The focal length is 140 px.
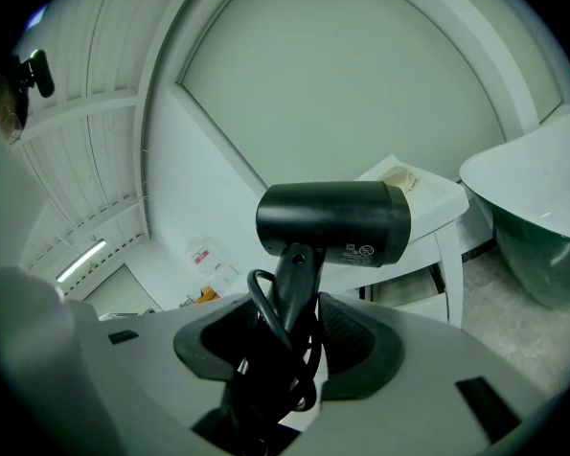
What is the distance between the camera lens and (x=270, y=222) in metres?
0.121

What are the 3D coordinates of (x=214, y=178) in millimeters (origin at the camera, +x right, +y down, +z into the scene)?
(-558, -384, 1034)

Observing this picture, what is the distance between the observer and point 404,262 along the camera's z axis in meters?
0.271

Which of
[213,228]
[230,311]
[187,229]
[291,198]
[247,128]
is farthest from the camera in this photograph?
[187,229]

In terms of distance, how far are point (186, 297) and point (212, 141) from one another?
14.220ft

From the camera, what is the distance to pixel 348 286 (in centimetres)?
38.0

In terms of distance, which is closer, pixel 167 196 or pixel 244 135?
pixel 244 135

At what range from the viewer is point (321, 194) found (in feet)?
0.362

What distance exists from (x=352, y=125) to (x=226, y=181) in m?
0.896

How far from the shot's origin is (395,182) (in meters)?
0.366

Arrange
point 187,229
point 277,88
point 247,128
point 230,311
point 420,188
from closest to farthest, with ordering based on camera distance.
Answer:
point 230,311
point 420,188
point 277,88
point 247,128
point 187,229

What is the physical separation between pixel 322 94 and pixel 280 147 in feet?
1.324

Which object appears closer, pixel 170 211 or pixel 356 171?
pixel 356 171

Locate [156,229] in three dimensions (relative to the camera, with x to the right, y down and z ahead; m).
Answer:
(-2.805, 0.062, 2.569)

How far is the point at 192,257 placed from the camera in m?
1.502

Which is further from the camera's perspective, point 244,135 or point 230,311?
point 244,135

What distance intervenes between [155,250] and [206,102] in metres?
4.290

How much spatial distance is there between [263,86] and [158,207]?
7.712ft

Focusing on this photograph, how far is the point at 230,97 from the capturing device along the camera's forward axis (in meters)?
0.782

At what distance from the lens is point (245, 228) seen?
1164 millimetres

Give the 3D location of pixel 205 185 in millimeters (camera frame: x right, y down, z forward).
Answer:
(-682, -360, 1120)

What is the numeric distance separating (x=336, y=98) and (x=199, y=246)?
1861mm

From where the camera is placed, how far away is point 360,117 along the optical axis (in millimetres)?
588
